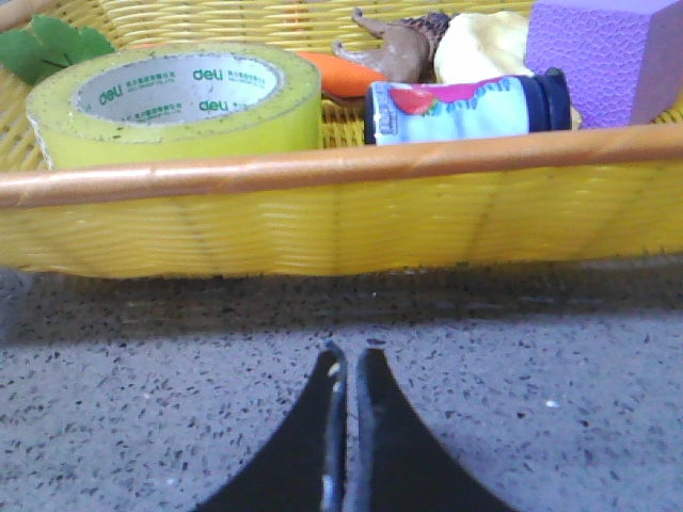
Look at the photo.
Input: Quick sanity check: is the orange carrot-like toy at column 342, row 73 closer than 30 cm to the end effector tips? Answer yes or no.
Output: yes
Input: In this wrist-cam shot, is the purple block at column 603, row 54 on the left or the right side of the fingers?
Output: Going by the photo, right.
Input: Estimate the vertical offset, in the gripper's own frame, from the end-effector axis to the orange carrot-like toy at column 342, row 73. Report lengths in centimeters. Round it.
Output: Shift 6 cm up.
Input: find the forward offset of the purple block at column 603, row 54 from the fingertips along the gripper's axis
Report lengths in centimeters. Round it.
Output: I'd say 16 cm.
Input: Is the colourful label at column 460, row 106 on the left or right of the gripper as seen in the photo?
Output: Looks like right.
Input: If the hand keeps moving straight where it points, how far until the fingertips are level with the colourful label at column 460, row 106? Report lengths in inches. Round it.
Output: 4 in ahead.
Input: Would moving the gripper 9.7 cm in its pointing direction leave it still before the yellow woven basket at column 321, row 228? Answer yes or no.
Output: no
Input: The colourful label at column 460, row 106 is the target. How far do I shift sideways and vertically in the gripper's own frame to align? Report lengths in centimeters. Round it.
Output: Shift 5 cm right and 5 cm up.
